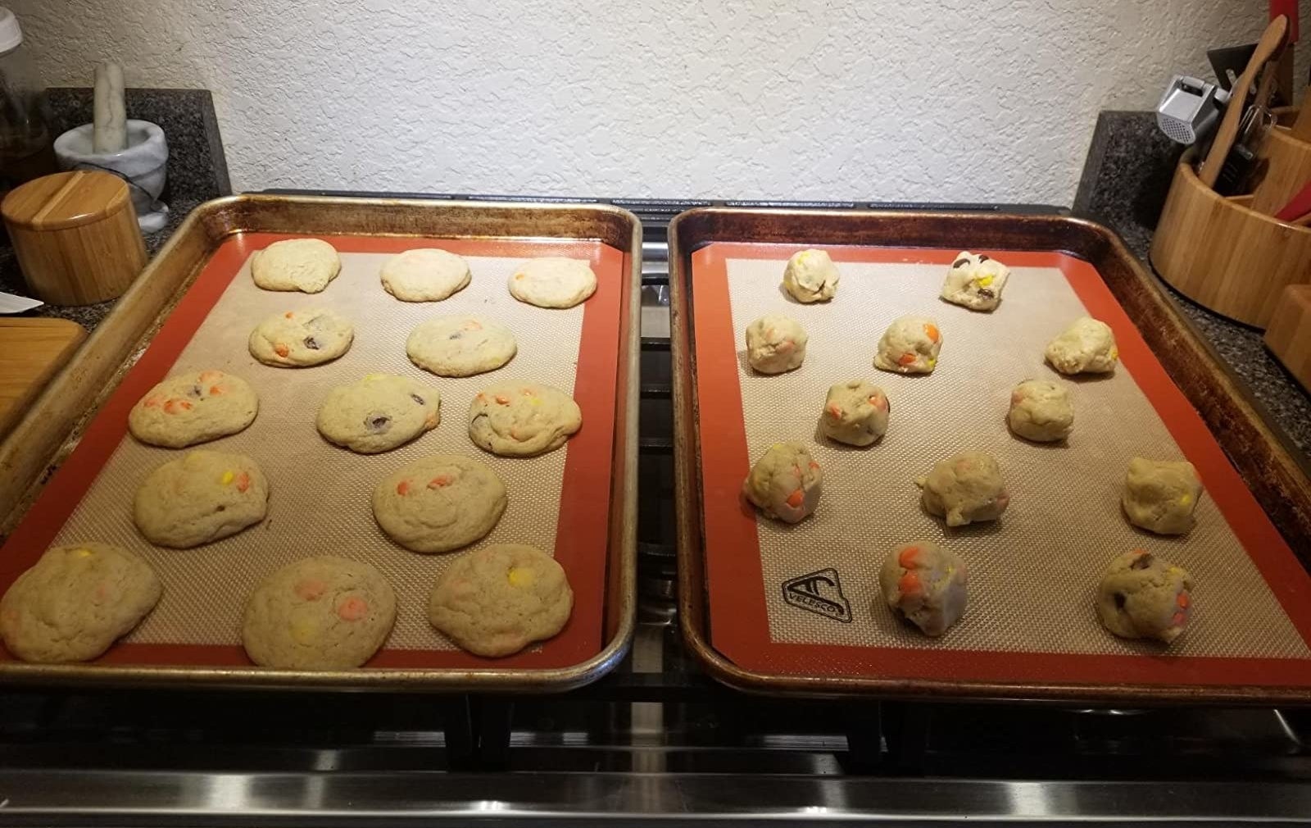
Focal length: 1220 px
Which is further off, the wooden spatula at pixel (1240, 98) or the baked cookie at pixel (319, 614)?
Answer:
the wooden spatula
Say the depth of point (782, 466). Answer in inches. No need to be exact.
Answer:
about 28 in
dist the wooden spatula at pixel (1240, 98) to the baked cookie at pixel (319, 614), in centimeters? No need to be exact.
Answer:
about 71 cm
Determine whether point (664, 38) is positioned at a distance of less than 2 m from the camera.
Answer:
yes
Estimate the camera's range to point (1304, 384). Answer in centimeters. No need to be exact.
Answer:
about 83 cm
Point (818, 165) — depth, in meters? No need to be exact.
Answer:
about 1.00 m
